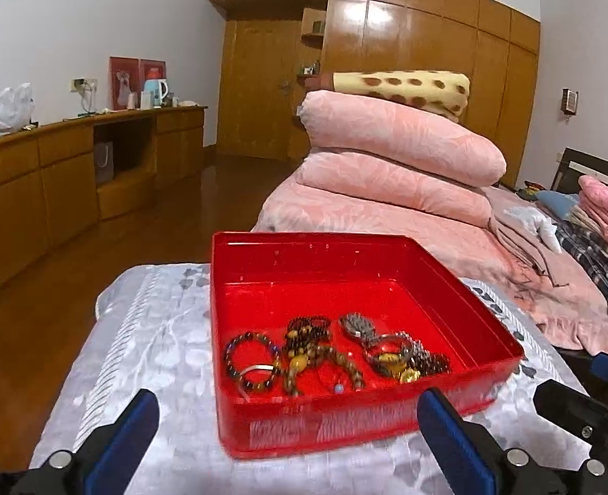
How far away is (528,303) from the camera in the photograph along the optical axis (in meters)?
0.747

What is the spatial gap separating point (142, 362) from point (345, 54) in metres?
3.313

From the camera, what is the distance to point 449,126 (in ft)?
2.824

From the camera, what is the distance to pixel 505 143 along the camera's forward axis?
2.833 meters

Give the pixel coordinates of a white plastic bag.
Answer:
(7, 111)

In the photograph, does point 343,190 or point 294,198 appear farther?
point 343,190

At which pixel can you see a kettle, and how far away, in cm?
(156,89), 188.1 cm

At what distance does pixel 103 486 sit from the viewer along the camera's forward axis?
0.053 m

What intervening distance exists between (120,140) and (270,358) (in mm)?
2168

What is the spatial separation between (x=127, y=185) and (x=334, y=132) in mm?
1378

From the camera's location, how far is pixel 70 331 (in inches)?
33.92

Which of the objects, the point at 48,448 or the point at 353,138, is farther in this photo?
the point at 353,138

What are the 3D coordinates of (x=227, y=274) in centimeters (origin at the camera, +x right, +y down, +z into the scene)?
(-8.6, 3.0, 35.9)

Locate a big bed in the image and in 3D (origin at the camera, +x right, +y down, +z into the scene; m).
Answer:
[471,235], at (0.493, -0.051, 0.864)

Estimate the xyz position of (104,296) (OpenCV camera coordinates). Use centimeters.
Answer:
(-30.9, 6.6, 42.7)

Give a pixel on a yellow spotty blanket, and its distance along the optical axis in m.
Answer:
[403,89], 0.863 m

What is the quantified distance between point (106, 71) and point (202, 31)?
5.010 ft

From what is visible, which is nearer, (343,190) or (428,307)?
(428,307)

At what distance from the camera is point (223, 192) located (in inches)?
91.21

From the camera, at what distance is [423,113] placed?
0.869 meters

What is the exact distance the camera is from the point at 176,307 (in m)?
0.315

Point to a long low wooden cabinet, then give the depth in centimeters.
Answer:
[68,182], 125.5 centimeters
